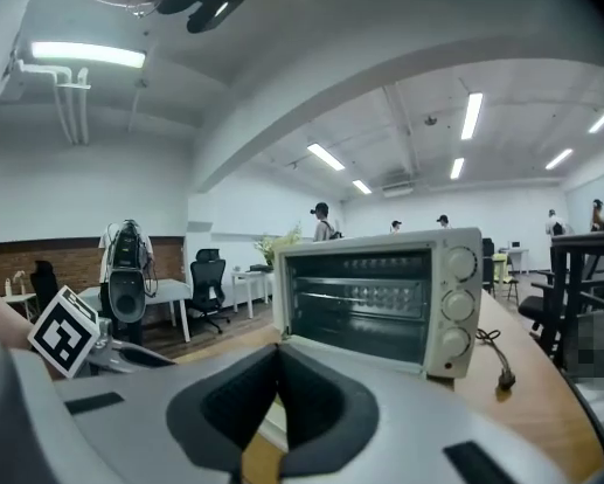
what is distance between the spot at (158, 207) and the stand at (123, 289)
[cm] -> 149.7 cm
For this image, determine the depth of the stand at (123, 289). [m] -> 1.155 m
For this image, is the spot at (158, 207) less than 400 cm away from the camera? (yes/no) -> yes
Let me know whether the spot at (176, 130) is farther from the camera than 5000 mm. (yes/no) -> no
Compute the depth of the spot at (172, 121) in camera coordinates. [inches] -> 76.6 in
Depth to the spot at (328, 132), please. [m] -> 3.314 m
